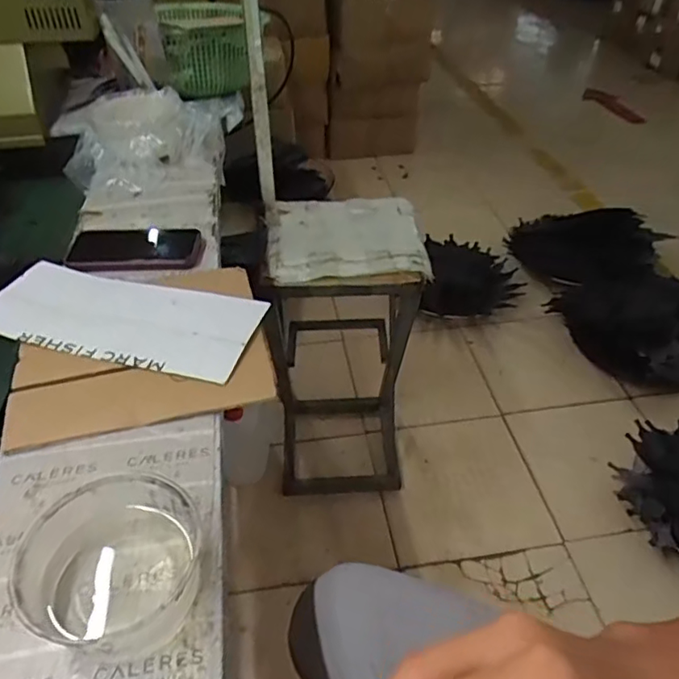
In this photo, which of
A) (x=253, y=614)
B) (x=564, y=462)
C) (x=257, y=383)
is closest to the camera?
(x=257, y=383)

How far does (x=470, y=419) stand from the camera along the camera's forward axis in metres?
1.627

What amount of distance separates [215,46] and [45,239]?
0.504 meters

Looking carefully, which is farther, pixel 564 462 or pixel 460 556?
pixel 564 462

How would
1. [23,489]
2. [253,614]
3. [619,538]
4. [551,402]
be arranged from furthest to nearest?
[551,402] > [619,538] > [253,614] > [23,489]

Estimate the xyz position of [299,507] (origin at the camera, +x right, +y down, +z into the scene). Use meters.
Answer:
(-0.099, 0.417, 1.406)

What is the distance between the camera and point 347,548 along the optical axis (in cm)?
137.2

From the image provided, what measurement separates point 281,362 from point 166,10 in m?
0.888

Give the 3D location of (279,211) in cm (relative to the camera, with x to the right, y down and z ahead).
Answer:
(-12.5, -26.7, 118.4)

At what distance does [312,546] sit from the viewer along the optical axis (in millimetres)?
1368

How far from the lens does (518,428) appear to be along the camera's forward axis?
1.604m

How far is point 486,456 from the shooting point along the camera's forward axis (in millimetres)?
1548

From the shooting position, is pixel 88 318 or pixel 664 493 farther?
pixel 664 493

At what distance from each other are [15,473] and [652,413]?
5.220ft

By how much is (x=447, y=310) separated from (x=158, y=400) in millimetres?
1396

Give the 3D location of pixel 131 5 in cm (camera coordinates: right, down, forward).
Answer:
(-35.7, -57.5, 97.6)

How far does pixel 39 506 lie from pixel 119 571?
0.107 m

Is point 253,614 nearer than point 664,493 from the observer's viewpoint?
Yes

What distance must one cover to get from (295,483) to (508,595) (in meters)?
0.558

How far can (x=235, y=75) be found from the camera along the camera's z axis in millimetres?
1155

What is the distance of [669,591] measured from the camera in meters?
1.231

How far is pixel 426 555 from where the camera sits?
1.307 meters

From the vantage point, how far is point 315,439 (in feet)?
5.072
